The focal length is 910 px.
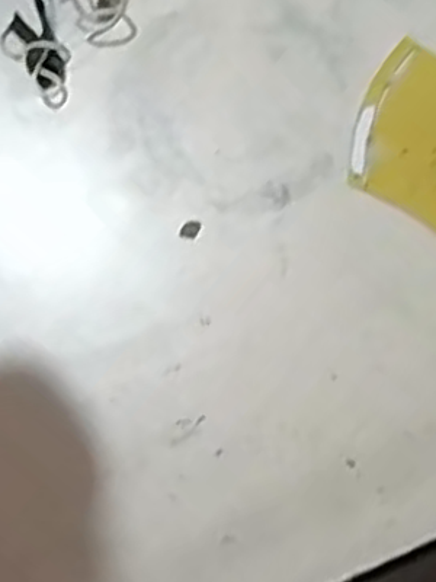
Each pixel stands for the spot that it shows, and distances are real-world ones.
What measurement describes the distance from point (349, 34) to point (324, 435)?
0.579ft

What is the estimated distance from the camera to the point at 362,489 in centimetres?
36.0

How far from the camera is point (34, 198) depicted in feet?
1.286

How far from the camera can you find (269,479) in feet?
1.190

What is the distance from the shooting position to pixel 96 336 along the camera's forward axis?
1.245 feet

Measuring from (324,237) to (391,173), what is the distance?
0.133ft

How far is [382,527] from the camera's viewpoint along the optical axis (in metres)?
0.356

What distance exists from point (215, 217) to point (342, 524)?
0.134 m

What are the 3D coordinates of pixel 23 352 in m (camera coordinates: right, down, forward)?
(-0.078, 0.024, 0.378)

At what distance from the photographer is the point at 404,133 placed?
38.6 centimetres

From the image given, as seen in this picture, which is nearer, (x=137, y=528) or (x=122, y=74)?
(x=137, y=528)

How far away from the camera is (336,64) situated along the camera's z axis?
0.395 meters

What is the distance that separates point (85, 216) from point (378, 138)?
13.0cm

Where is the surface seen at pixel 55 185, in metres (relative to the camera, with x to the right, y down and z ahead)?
(-0.069, -0.046, 0.392)

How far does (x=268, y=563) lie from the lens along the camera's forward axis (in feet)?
1.169

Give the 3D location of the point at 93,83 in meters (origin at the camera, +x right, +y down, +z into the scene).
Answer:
(-0.055, -0.092, 0.400)

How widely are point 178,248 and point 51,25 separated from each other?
0.117 metres

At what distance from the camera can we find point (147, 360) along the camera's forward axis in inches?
14.81

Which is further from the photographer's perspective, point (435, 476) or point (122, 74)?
point (122, 74)

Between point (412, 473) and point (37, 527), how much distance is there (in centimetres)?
14.7

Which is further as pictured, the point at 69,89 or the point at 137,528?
the point at 69,89
